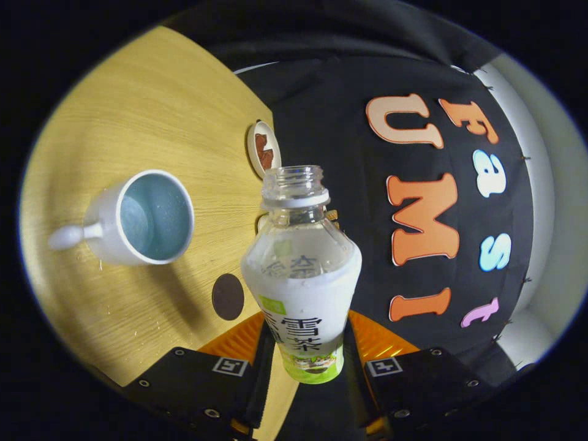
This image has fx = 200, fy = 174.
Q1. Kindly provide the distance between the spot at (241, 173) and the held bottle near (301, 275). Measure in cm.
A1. The distance is about 50.0 cm.

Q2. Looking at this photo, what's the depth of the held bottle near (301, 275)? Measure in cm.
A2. Maybe 7.8 cm.

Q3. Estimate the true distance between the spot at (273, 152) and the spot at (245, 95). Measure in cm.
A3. ~31.4 cm

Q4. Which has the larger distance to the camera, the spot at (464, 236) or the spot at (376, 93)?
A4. The spot at (376, 93) is further.

